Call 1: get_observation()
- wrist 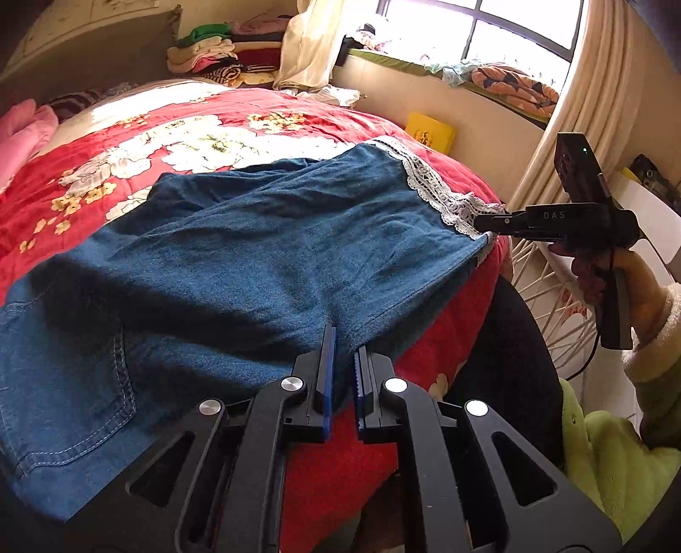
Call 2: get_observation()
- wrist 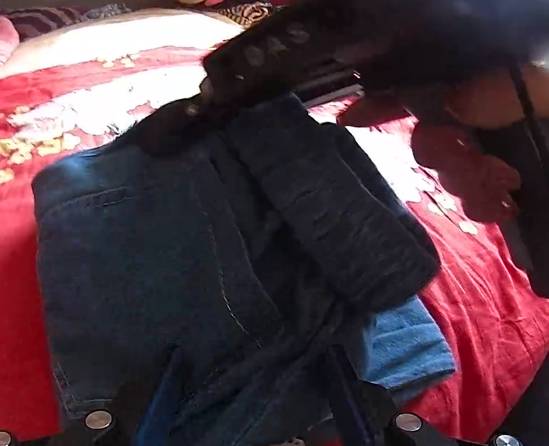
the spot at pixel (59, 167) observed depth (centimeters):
15.5
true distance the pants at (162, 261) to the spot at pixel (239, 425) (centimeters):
6.7
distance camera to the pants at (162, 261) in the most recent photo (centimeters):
12.7
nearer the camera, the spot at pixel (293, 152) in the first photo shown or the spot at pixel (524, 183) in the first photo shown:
spot at pixel (293, 152) in the first photo shown
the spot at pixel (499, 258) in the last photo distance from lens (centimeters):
24.2
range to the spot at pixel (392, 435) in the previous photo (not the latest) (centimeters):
6.4
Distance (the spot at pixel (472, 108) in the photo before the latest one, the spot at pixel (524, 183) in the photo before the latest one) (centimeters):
53.1
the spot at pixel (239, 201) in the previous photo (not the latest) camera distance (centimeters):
16.6
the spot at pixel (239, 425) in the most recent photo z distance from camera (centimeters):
10.8
